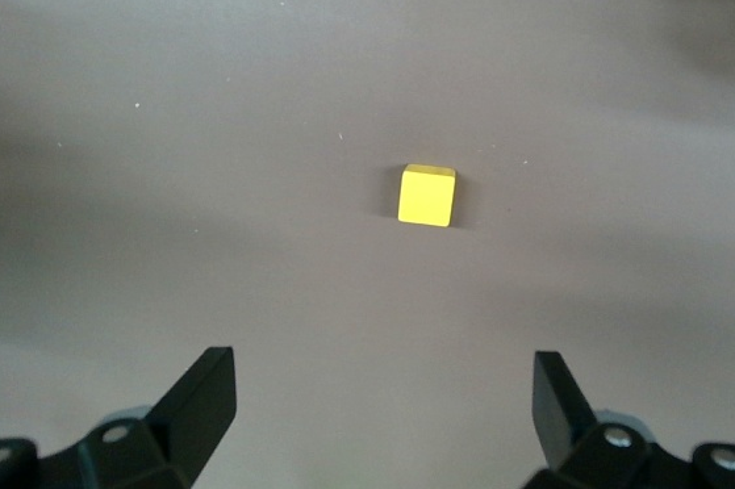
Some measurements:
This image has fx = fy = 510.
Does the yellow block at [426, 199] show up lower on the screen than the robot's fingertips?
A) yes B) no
B
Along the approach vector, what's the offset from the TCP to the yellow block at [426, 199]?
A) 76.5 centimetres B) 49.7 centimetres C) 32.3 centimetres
C
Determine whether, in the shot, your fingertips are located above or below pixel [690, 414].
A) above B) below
A
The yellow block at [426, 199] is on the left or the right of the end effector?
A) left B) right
B
